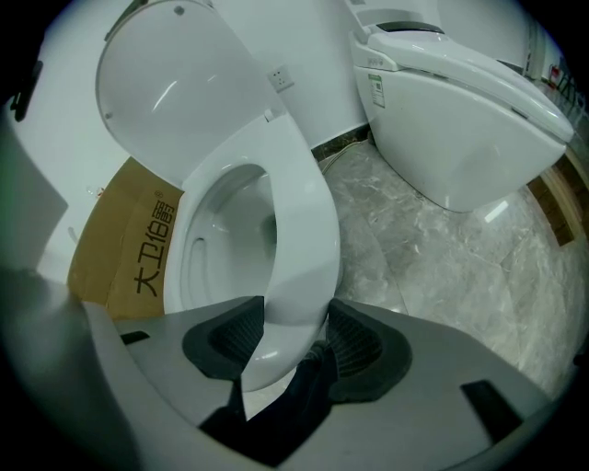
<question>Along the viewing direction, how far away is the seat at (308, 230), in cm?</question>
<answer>11.8 centimetres.</answer>
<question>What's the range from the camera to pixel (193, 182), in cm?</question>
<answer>29.1 centimetres.</answer>
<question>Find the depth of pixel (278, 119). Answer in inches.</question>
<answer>8.5 inches.</answer>
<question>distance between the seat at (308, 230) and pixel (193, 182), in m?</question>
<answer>0.337 metres.</answer>
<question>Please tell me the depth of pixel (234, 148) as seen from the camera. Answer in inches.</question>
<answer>9.6 inches.</answer>
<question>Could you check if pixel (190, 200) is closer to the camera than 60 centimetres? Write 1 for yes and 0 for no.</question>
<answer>1</answer>
